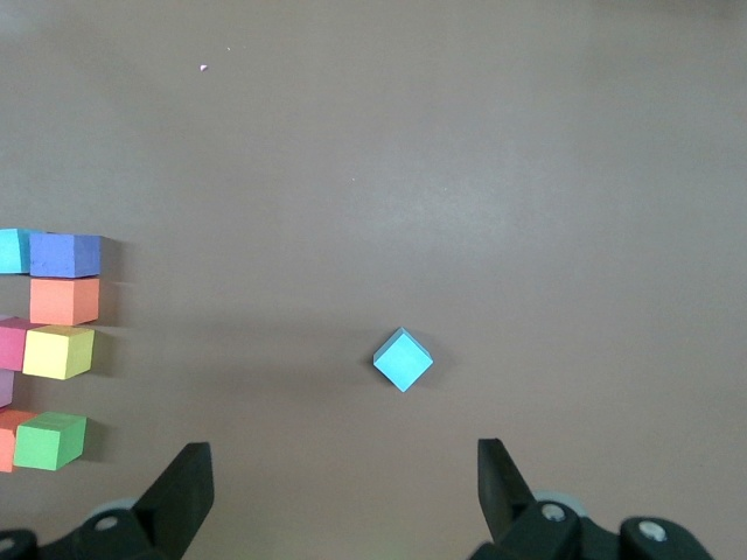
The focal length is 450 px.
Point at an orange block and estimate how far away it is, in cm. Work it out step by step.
Pixel: (61, 302)
Endpoints: (64, 279), (64, 324)
Apparent size = 324 - 279 = 45 px
Physical size ~ 6.4 cm
Distance = focal length * physical size / apparent size = 450 * 6.4 / 45 = 64.0 cm
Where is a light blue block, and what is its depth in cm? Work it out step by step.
Pixel: (14, 239)
Endpoints: (18, 229), (18, 273)
Apparent size = 273 - 229 = 44 px
Physical size ~ 6.1 cm
Distance = focal length * physical size / apparent size = 450 * 6.1 / 44 = 62.4 cm
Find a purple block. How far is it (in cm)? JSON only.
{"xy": [6, 376], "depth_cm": 66.5}
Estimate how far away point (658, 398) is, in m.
0.688
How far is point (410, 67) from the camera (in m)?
0.654
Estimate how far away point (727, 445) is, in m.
0.693
